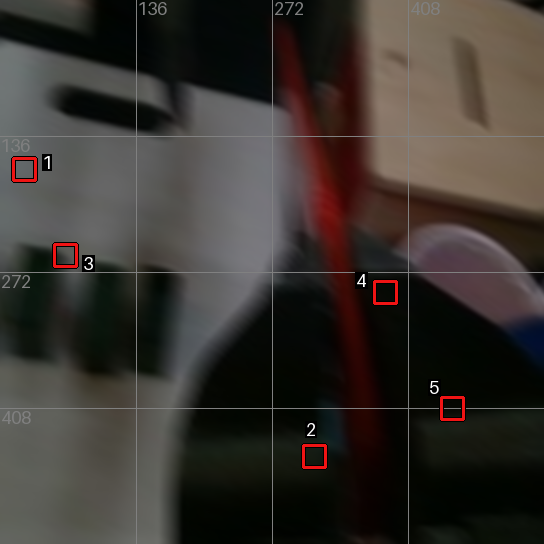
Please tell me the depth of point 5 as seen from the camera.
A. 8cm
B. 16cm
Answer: A.
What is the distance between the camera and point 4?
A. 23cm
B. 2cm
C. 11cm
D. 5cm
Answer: C.
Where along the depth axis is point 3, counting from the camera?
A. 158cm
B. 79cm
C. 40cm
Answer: C.
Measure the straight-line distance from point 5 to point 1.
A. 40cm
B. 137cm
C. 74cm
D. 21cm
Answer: A.
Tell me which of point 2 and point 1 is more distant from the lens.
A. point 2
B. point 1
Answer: B.
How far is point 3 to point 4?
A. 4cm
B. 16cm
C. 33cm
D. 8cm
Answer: C.
